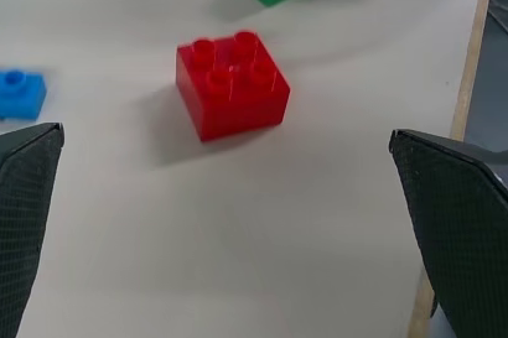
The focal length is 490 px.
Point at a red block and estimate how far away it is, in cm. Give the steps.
Position in the image: (234, 89)
Edge pixels: (222, 39), (243, 132)
Size in the image = √((243 − 222)² + (132 − 39)²) = 95 px
Real size ≈ 3.6 cm
Distance = focal length × real size / size in the image = 490 × 3.6 / 95 = 18.6 cm
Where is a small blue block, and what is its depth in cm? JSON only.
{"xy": [14, 93], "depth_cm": 17.6}
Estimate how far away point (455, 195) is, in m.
0.080
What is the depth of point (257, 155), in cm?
17.5
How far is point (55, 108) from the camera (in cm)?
18.6
